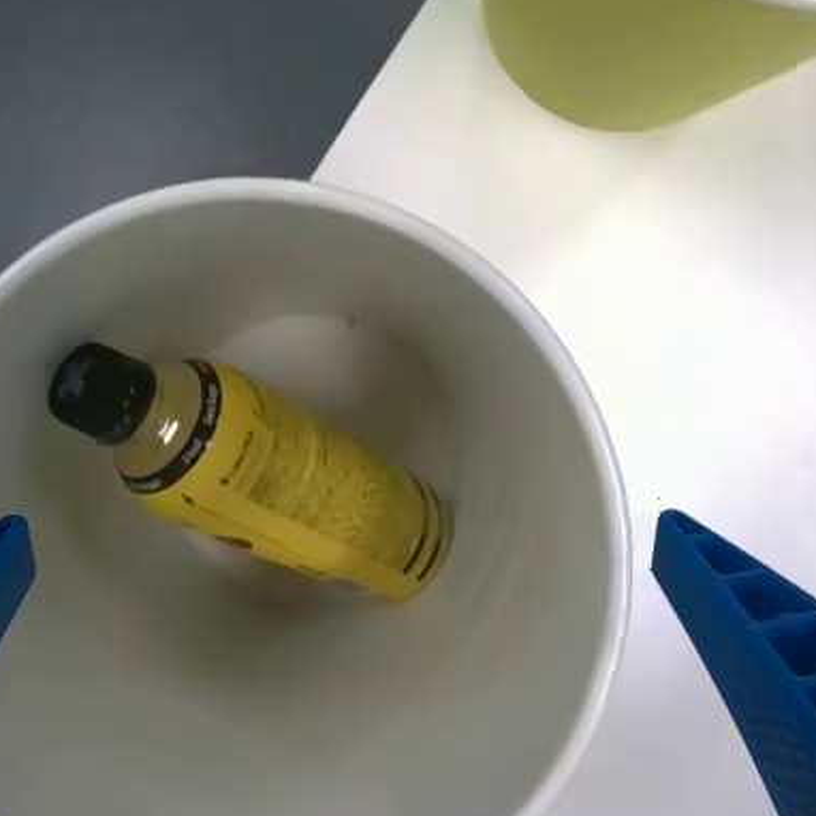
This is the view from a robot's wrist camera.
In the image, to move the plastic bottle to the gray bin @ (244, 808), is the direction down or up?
Down
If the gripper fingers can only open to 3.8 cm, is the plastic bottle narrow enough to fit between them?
No
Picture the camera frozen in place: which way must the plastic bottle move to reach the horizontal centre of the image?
Right
